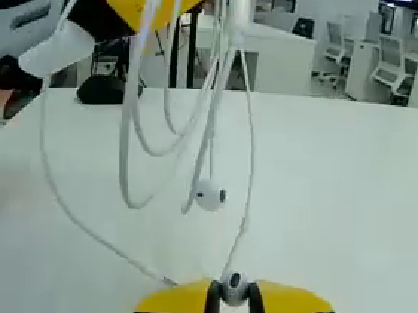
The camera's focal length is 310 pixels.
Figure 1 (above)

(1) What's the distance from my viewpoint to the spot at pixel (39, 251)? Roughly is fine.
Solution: About 19 centimeters.
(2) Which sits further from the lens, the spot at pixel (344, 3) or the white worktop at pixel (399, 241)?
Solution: The spot at pixel (344, 3).
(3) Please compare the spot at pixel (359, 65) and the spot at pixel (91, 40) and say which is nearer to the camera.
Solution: The spot at pixel (91, 40).
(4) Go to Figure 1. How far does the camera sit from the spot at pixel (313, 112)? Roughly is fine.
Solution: About 50 centimeters.
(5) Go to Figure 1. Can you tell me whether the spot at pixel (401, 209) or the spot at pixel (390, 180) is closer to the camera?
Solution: The spot at pixel (401, 209).
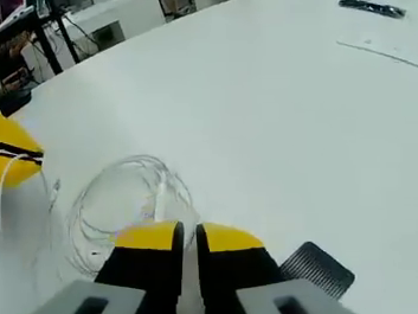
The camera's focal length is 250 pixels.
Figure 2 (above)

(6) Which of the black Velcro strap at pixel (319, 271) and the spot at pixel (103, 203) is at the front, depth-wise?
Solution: The black Velcro strap at pixel (319, 271).
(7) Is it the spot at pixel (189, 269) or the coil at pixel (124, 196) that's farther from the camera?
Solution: The coil at pixel (124, 196).
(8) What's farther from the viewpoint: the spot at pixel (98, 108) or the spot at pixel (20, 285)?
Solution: The spot at pixel (98, 108).
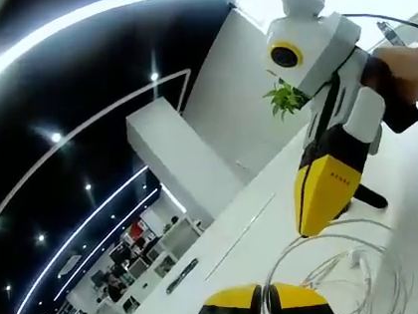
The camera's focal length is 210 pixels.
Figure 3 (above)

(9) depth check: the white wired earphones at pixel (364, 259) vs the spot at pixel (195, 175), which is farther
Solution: The spot at pixel (195, 175).
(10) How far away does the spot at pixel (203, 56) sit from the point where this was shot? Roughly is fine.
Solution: About 329 centimeters.
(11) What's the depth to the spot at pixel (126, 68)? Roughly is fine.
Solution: About 253 centimeters.
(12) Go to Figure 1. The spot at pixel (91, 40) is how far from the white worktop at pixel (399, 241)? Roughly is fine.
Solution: About 26 centimeters.
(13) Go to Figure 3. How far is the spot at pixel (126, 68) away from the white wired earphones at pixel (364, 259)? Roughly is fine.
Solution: About 301 centimeters.
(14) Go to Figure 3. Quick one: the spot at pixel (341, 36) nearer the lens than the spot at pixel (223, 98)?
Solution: Yes.
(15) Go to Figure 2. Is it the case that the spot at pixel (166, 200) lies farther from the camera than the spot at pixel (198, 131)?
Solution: No.
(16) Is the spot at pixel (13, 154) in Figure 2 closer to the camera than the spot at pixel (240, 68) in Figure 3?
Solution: Yes.
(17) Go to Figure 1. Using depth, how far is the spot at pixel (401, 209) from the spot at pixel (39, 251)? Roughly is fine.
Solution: About 31 centimeters.
